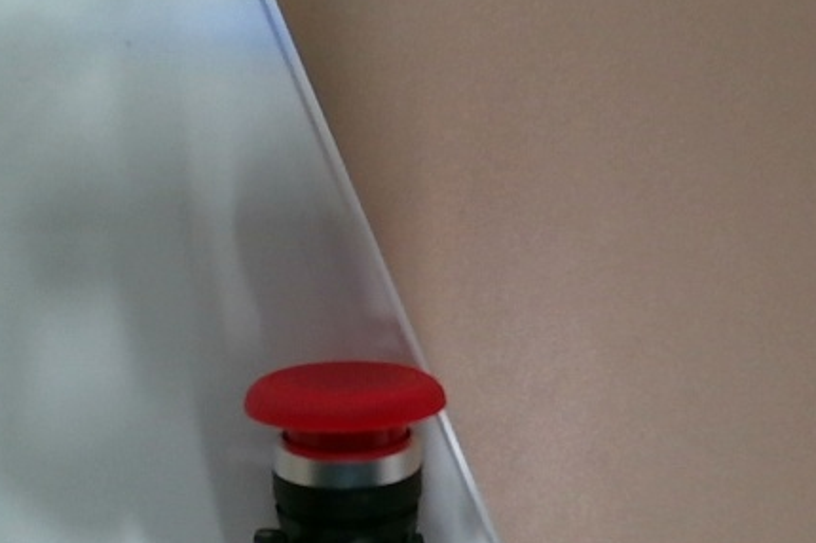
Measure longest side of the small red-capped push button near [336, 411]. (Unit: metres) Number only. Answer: 0.036
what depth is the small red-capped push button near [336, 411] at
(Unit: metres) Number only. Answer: 0.134
